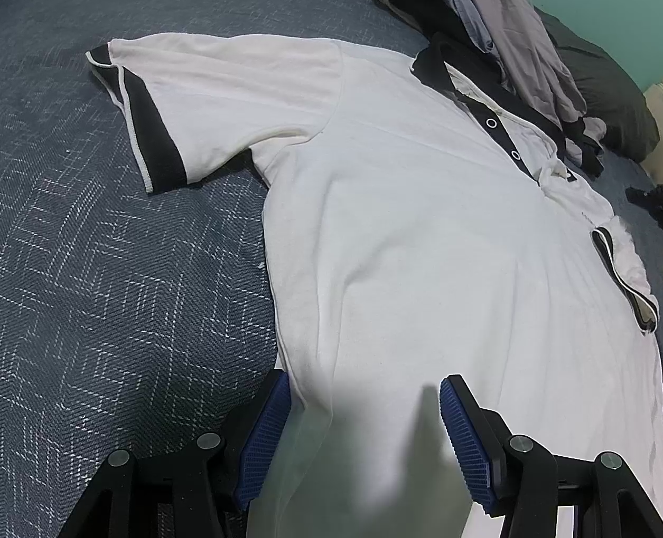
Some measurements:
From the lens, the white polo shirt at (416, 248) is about 15.2 cm away.
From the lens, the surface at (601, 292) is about 22.3 cm away.
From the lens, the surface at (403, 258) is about 14.6 cm away.
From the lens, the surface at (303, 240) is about 12.9 cm away.
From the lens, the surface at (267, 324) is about 11.7 cm away.
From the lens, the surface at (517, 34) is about 36.1 cm away.
